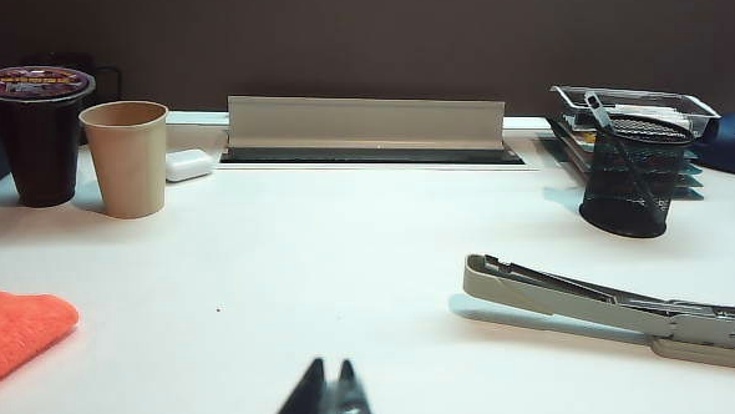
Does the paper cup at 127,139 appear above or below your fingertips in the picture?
above
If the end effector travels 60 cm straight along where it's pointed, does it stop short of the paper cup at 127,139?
nope
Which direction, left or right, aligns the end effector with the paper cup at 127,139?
left
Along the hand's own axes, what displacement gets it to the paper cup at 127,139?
left: 21.5 cm, down: 14.5 cm, forward: 36.4 cm
